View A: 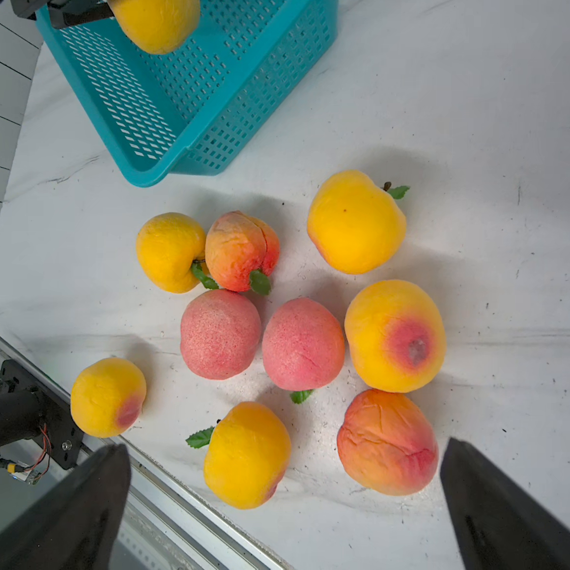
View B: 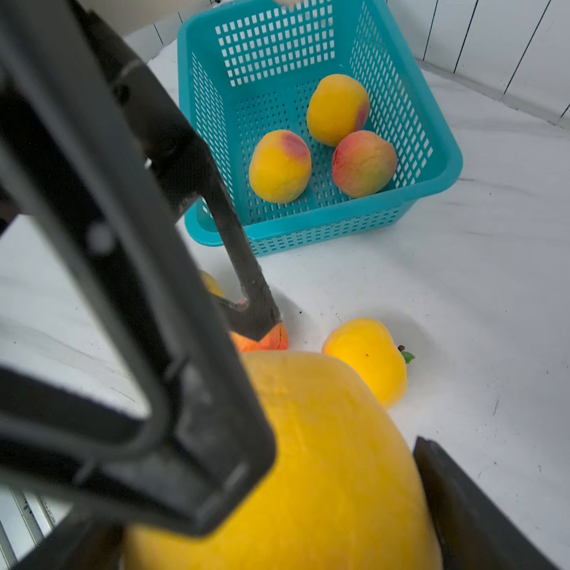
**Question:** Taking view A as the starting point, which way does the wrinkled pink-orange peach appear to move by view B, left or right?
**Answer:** right

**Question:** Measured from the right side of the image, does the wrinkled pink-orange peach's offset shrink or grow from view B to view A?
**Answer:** grow

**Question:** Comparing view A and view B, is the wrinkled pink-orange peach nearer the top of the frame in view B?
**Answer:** yes

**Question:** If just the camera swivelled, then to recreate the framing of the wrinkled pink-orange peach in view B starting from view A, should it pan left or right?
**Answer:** left

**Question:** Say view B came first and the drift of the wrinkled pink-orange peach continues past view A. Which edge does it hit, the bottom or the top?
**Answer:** the bottom

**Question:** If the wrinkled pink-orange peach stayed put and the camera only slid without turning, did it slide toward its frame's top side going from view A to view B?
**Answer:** no

